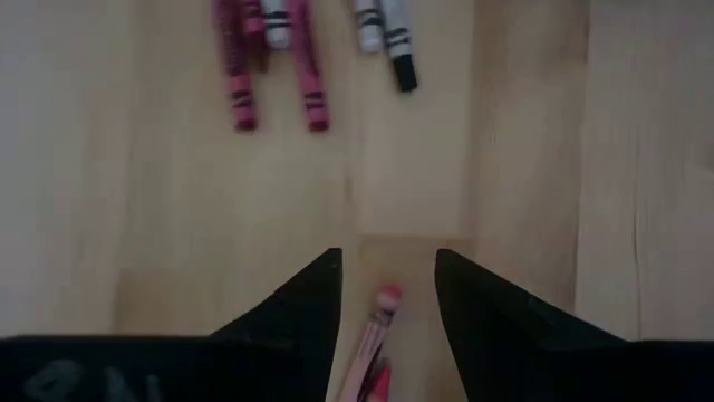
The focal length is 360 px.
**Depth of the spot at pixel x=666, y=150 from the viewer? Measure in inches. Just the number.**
6.1

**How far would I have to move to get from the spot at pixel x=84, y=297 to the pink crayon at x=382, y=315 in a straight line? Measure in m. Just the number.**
0.114

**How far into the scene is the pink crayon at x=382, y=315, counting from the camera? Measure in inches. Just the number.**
5.4

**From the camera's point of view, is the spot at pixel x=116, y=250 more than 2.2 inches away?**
yes

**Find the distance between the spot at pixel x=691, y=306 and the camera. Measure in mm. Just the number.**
154

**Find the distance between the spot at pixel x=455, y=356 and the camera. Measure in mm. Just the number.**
91

